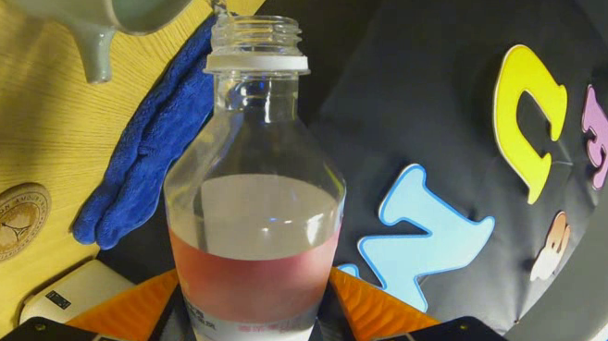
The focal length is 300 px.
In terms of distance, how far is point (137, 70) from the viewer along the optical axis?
0.238 metres

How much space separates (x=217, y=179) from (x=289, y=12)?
18.26 inches

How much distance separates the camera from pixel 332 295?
12.3 cm

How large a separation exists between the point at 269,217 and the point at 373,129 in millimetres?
401

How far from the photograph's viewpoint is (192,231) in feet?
0.281

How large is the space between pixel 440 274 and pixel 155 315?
54.8 centimetres

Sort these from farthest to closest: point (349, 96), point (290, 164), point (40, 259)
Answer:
1. point (349, 96)
2. point (40, 259)
3. point (290, 164)

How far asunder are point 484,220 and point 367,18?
1.580 feet

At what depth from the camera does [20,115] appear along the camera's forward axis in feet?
0.413

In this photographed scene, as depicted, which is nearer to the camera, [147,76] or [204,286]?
[204,286]

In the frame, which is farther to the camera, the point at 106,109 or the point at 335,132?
the point at 335,132

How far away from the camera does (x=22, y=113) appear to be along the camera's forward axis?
0.416 ft

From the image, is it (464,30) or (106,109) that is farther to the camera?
(464,30)

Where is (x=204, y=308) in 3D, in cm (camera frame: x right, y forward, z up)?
(-3.6, 10.0, -6.3)

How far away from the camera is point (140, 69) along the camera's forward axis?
243mm

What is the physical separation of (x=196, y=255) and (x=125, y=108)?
251mm

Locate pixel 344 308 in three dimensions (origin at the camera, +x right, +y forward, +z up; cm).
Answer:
(1.9, 10.9, -6.4)

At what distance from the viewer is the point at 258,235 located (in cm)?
8.3

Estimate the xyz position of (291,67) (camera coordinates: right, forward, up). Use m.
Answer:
(-0.003, 0.086, 0.036)

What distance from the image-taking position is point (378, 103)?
0.455 meters

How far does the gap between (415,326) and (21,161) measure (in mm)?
268

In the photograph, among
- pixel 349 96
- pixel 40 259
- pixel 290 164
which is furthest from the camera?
pixel 349 96

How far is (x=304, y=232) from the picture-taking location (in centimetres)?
8.9
